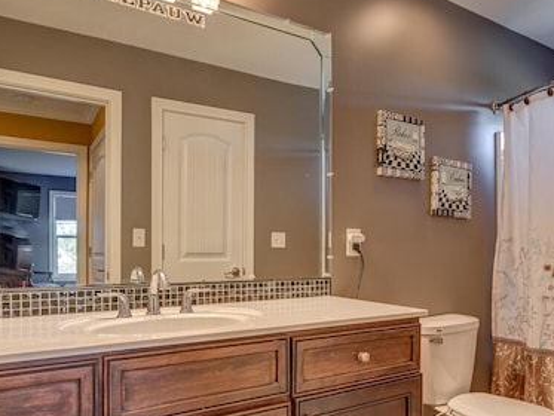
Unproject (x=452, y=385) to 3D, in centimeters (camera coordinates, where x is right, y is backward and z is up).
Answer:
(84, -194, -86)

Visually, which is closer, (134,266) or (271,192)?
(134,266)

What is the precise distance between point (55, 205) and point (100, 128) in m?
0.30

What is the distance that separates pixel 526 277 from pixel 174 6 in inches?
83.9

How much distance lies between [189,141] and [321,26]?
2.71 ft

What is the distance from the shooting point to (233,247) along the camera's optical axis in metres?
1.71

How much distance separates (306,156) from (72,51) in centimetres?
95

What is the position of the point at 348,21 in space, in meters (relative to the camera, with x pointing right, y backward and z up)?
(0.34, -2.05, 0.85)

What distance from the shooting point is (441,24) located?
237cm

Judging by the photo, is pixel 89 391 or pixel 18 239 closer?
pixel 89 391

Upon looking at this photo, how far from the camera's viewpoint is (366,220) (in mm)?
2019

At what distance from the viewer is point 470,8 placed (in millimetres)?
2450

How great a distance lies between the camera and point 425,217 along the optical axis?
7.24 feet

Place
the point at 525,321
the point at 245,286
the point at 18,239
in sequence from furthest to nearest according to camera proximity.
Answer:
the point at 525,321
the point at 245,286
the point at 18,239

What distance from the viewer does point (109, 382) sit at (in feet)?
3.10

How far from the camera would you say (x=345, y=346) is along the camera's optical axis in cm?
127

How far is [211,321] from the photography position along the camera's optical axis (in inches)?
54.9

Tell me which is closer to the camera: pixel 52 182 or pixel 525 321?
pixel 52 182

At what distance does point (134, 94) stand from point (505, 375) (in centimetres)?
234

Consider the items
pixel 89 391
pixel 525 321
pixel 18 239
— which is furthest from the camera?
pixel 525 321

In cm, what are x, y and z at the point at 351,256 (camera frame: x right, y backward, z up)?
(35, -195, -23)

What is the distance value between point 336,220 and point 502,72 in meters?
1.55

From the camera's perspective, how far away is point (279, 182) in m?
1.85
